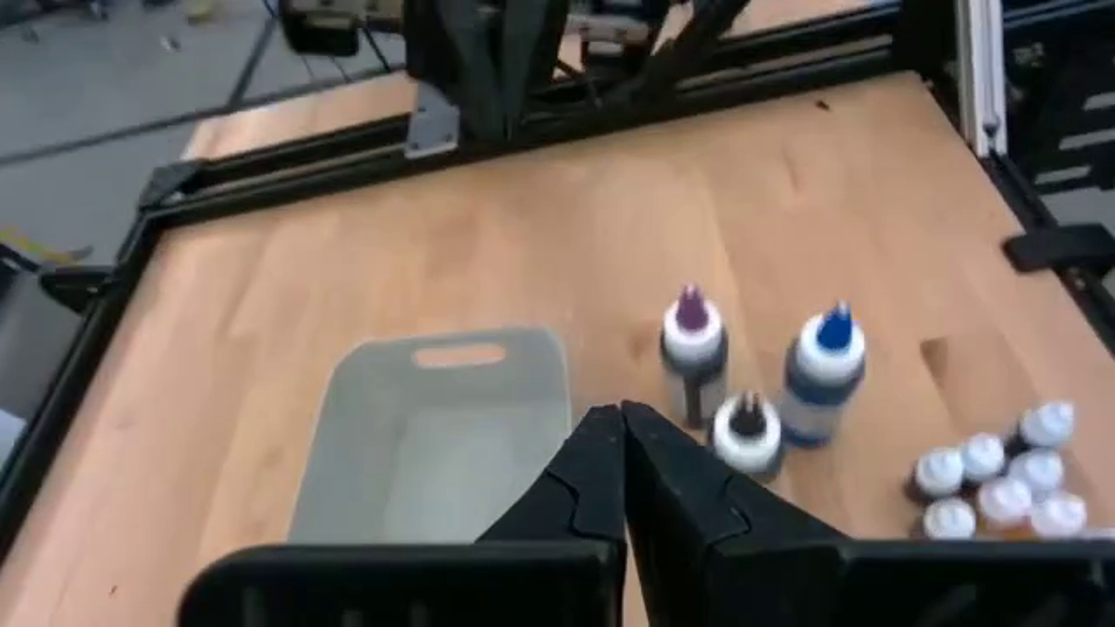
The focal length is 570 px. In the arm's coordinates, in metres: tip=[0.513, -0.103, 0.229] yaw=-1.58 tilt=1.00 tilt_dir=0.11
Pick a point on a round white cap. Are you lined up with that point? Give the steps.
Round white cap: at (950, 514)
Where the gripper would land if lowered straight down: (667, 615)
Offset right in the picture: about 0.132 m
Offset up in the picture: about 0.028 m
Picture right, in the arm's axes = (cos(yaw), sin(yaw)) = (cos(-1.58), sin(-1.58)) = (-0.009, -1.000)
Picture up, in the arm's axes = (-sin(yaw), cos(yaw)) = (1.000, -0.009)
Move = offset right * picture right + offset up * picture up = 0.132 * (-0.009, -1.000) + 0.028 * (1.000, -0.009) = (0.027, -0.132) m
Goal = tip + move = (0.513, -0.103) + (0.027, -0.132) = (0.540, -0.235) m
Length of the move = sqrt(0.027^2 + (-0.132)^2) = 0.135 m
Lined up (within 0.02 m)? 0.135 >= 0.02, so no
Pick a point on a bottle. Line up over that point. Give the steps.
Bottle: at (826, 357)
Where the gripper would land if lowered straight down: (667, 615)
Offset right in the picture: about 0.081 m
Offset up in the picture: about 0.080 m
Picture right, in the arm's axes = (cos(yaw), sin(yaw)) = (cos(-1.58), sin(-1.58)) = (-0.009, -1.000)
Picture up, in the arm's axes = (-sin(yaw), cos(yaw)) = (1.000, -0.009)
Move = offset right * picture right + offset up * picture up = 0.081 * (-0.009, -1.000) + 0.080 * (1.000, -0.009) = (0.079, -0.082) m
Goal = tip + move = (0.513, -0.103) + (0.079, -0.082) = (0.592, -0.185) m
Length of the move = sqrt(0.079^2 + (-0.082)^2) = 0.114 m
Lined up before the move (within 0.02 m)? 0.114 >= 0.02, so no
